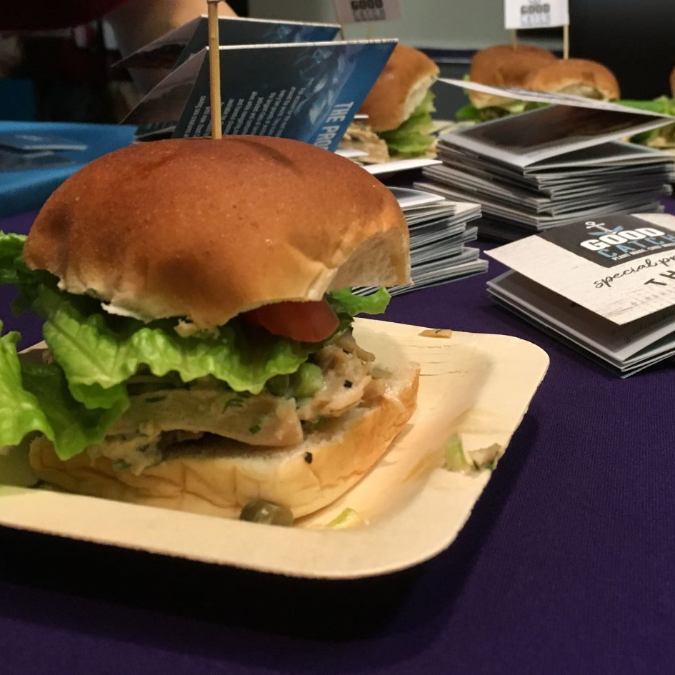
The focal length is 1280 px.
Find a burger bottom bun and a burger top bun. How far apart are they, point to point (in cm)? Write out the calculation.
Burger bottom bun: at (249, 466), depth ≈ 27.6 cm
Burger top bun: at (216, 230), depth ≈ 27.2 cm
Difference in the image plane ≈ 5.1 cm
Depth difference = 27.6 - 27.2 = 0.4 cm
Distance = √(difference in the image plane² + depth difference²) = √(5.1² + 0.4²) = 5.1 cm
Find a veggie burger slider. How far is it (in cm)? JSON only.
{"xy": [183, 333], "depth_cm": 27.0}
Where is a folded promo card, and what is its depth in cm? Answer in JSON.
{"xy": [648, 265], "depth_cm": 38.4}
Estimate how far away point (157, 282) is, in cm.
27.1
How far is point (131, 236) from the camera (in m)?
0.275
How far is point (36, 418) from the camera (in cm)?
26.5
